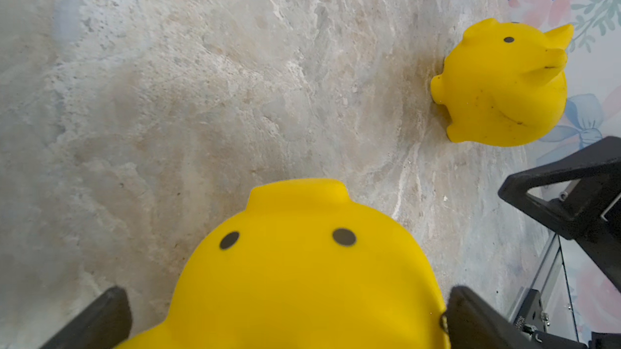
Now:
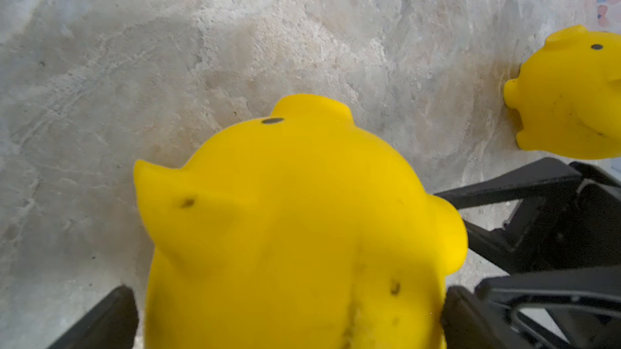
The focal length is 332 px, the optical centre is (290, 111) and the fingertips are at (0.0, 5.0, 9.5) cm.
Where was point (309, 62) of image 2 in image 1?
[214, 102]
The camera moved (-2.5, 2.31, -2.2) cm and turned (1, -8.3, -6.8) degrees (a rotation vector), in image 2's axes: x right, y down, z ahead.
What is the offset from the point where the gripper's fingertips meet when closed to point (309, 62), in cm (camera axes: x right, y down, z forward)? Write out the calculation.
Same point in image 1: (214, 102)
Lens distortion: small
Corrected for the turn = (214, 102) rotated by (-1, 8.3, 6.8) degrees = (264, 102)
Shift in x = 264 - 309 = -45 px
Pixels from centre = 264 - 290 = -26 px
Depth = (focal length · move right - pixels from centre · move ahead) / shift = (332 · (-2.5) - (-26) · (-2.2)) / (-45) = (-830 - 57.2) / (-45) = -887.2 / (-45) = 19.7 cm
Right of the camera ≈ 1.1 cm
Down from the camera ≈ -2.7 cm
From the fingertips = (right, down, depth) - fingertips = (1.1, -2.7, 19.7) - (0.0, 5.0, 9.5) = (1.1, -7.7, 10.2) cm
Between the fingers? no
